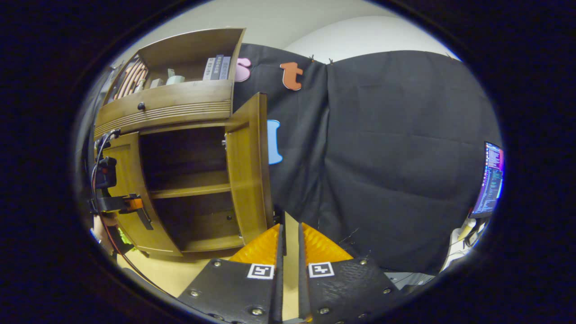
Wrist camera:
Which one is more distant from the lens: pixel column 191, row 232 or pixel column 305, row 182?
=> Pixel column 305, row 182.
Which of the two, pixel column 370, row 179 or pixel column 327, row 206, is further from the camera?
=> Pixel column 327, row 206.
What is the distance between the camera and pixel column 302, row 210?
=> 105.4 cm.
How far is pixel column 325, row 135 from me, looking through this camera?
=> 103.2 cm.
